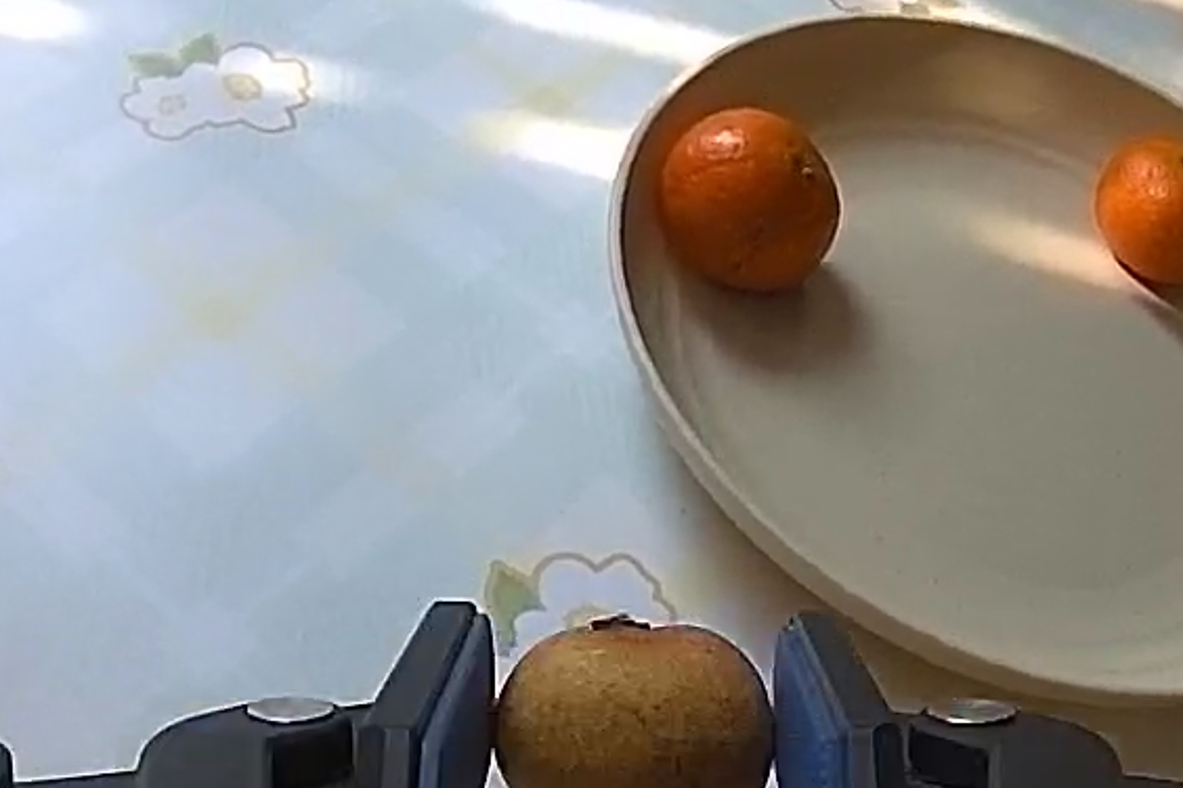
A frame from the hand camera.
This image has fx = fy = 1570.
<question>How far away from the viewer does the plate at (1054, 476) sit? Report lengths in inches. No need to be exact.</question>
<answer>13 in</answer>
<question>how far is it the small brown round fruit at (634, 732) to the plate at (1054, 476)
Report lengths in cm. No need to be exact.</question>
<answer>21 cm</answer>
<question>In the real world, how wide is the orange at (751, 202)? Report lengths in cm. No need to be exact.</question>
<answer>4 cm</answer>
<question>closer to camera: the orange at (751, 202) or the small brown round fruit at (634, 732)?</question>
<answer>the small brown round fruit</answer>
